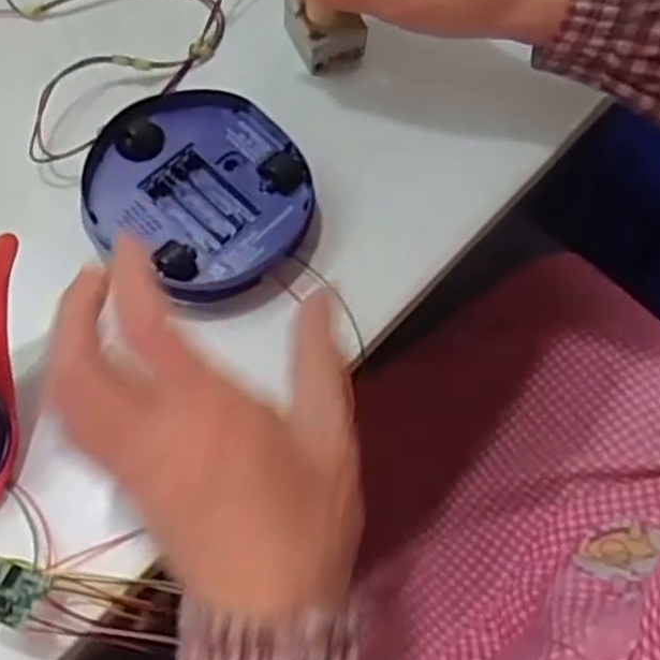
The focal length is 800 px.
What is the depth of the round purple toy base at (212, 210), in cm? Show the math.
Edges: (80, 196), (315, 196)
Real size ≈ 11.7 cm
Size in the image = 315 − 80 = 235 px
Depth = focal length × real size ÷ size in the image = 800 × 11.7 ÷ 235 = 39.8 cm
